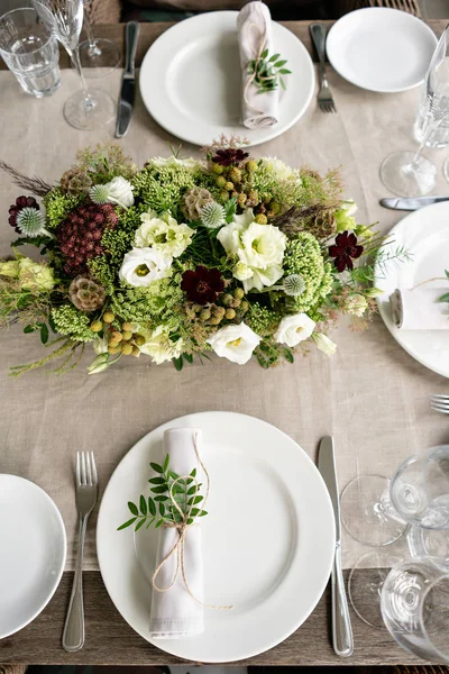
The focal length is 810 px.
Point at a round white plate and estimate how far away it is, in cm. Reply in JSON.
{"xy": [236, 538], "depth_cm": 90.1}
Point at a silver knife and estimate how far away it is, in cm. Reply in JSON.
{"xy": [338, 577], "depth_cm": 87.9}
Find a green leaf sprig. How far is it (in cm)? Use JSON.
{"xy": [163, 501], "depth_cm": 89.1}
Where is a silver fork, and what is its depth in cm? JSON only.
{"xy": [83, 512], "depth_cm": 91.5}
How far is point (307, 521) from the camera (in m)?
0.896
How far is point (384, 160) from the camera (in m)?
1.117
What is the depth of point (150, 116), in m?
1.145
